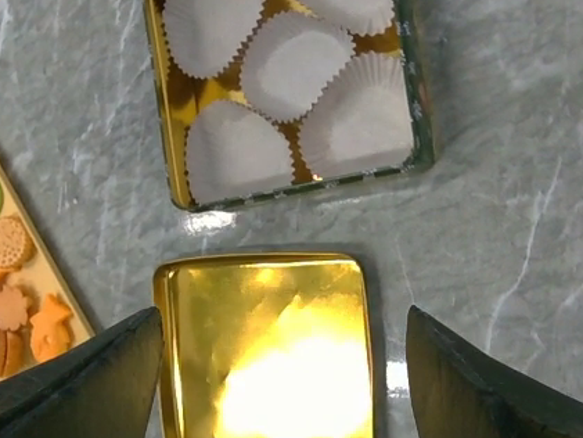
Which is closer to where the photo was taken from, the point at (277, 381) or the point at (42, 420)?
The point at (42, 420).
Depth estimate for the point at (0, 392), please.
Approximately 8.8 centimeters.
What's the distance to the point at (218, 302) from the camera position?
Approximately 41.6 centimeters.
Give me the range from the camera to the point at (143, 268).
Approximately 44.9 centimeters.
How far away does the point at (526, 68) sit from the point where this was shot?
Approximately 32.5 centimeters.
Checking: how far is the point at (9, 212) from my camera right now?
Approximately 51.2 centimeters.
